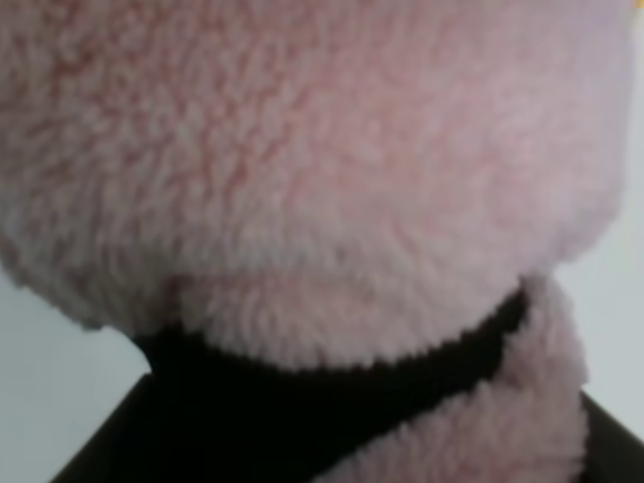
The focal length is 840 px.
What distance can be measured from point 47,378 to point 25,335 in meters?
0.021

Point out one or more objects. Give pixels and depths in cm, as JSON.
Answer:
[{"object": "pink towel", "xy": [262, 126], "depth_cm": 8.1}]

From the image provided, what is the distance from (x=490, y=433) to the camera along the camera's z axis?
89 millimetres

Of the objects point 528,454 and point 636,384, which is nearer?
point 528,454

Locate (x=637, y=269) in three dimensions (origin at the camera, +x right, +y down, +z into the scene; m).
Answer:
(0.163, 0.014, 0.446)

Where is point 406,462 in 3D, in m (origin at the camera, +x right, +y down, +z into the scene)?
(0.009, 0.023, 0.089)

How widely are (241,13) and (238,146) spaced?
0.013 metres

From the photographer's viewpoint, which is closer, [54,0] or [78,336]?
[54,0]

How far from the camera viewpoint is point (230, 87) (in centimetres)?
8.1

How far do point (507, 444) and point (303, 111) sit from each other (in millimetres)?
41

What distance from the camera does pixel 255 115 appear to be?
81 mm

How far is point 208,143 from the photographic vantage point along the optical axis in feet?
0.267

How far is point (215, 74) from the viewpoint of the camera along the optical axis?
81mm

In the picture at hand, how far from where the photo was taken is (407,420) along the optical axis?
0.091m

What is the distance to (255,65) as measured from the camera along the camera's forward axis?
8.1 cm

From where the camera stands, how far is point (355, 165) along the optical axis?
83 mm
